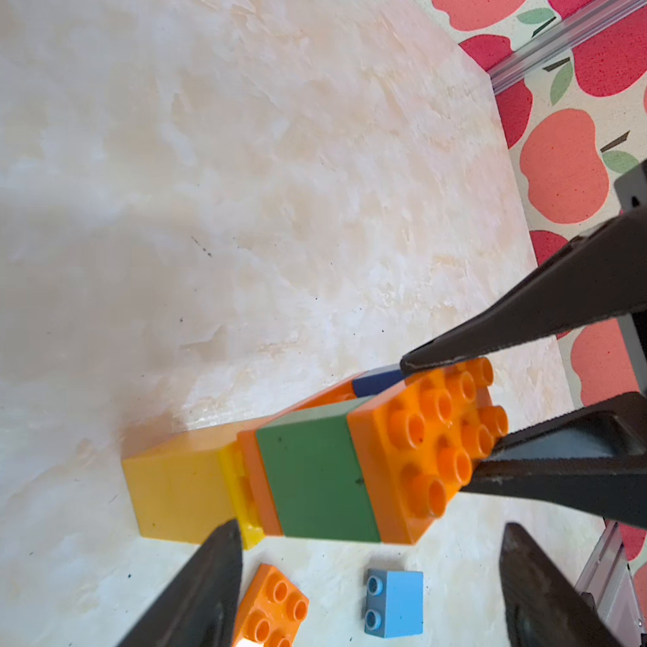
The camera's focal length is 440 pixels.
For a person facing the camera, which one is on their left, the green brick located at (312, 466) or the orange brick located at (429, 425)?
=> the orange brick
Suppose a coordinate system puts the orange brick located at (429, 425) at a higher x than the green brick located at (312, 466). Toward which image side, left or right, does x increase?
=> right
